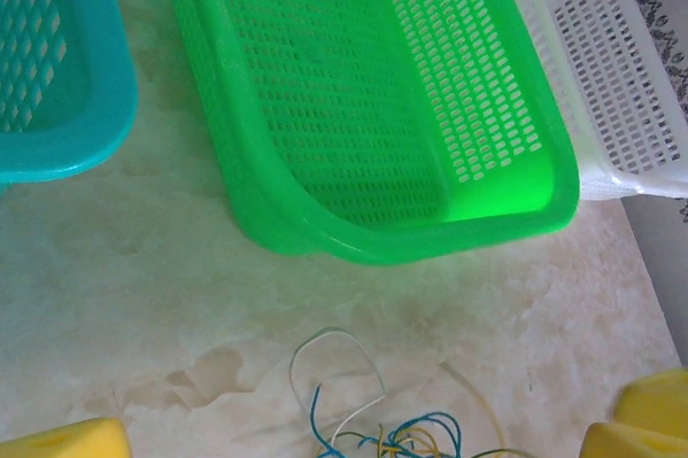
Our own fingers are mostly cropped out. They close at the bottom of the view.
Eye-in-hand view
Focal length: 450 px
For the fingertips to be even with the green basket at pixel (387, 131), the arm must advance 31 centimetres.
The arm brings its fingertips to the teal basket at pixel (63, 80) by translating the gripper 10 centimetres to the left, 7 centimetres up and 9 centimetres forward.
The lateral shift required before the jaws line up with the green basket at pixel (387, 131) is 3 centimetres to the right.
